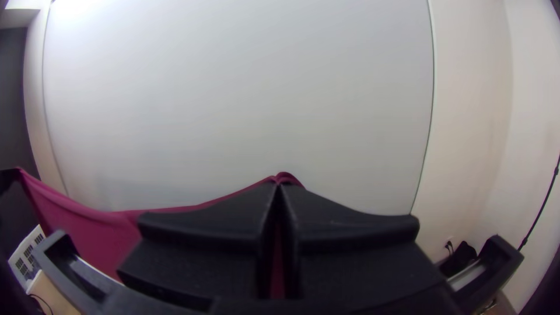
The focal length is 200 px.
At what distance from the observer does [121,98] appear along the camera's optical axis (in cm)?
52.4

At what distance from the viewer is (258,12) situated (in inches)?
18.98

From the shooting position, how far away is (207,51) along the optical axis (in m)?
0.506

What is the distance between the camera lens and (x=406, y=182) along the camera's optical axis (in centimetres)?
66.2

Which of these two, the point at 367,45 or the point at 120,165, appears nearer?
the point at 367,45

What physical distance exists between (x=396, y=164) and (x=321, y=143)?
12.38 inches

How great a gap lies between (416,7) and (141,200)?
1.265 meters

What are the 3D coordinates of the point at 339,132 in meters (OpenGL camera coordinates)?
(0.177, 0.005, -0.590)

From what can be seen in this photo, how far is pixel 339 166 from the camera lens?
2.042ft

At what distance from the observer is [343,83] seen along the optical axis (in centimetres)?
55.0

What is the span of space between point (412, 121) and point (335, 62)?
13.74 inches

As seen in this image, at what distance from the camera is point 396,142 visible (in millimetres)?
612

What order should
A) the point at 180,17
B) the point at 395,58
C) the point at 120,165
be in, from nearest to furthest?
the point at 180,17, the point at 395,58, the point at 120,165

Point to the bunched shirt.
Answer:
(282, 175)

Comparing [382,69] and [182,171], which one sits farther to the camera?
[182,171]

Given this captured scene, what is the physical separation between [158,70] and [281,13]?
400mm

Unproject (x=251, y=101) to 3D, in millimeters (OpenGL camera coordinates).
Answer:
(-82, 91, -553)

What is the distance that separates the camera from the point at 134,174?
599 millimetres
